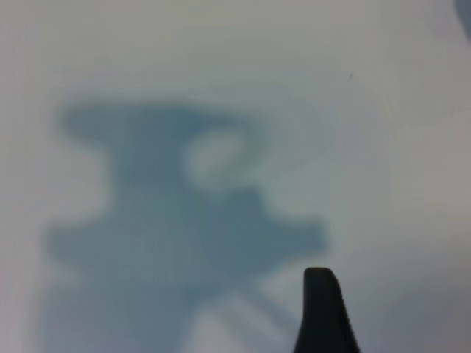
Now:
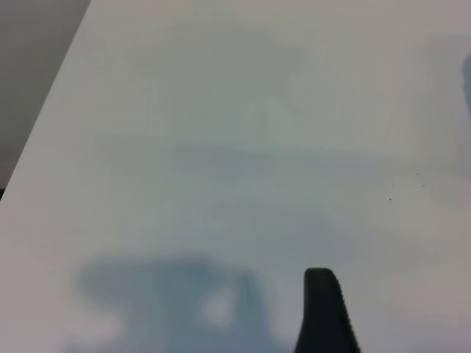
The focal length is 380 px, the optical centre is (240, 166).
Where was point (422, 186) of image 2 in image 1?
[405, 92]
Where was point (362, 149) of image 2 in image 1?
[329, 53]
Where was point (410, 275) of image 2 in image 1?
[391, 208]
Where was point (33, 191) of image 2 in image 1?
out of view
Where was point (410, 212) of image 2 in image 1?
[390, 130]
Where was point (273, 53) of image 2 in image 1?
out of view
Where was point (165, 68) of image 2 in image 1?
out of view
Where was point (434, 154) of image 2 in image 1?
[419, 45]
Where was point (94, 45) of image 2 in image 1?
out of view
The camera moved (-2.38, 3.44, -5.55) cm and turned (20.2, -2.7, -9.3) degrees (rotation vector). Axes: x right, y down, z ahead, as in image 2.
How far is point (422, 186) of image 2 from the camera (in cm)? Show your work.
In image 1: (405, 92)
Lens distortion: small
With the camera's turn undone = (405, 92) rotated by (-20.2, 2.7, 9.3) degrees = (427, 257)
Disparity in y = 257 − 186 = 71 px
Pixels from centre = 257 − 166 = 91 px
Depth = (focal length × move down − pixels from centre × move ahead) / disparity = (380 × 3.44 − 91 × (-5.55)) / 71 = (1307.2 − (-505.05)) / 71 = 1812.25 / 71 = 25.5 cm
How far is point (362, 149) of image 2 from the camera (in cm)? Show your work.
In image 1: (329, 53)
Lens distortion: small
With the camera's turn undone = (329, 53) rotated by (-20.2, 2.7, 9.3) degrees = (351, 206)
Disparity in y = 206 − 149 = 57 px
Pixels from centre = 206 − 166 = 40 px
Depth = (focal length × move down − pixels from centre × move ahead) / disparity = (380 × 3.44 − 40 × (-5.55)) / 57 = (1307.2 − (-222)) / 57 = 1529.2 / 57 = 26.8 cm
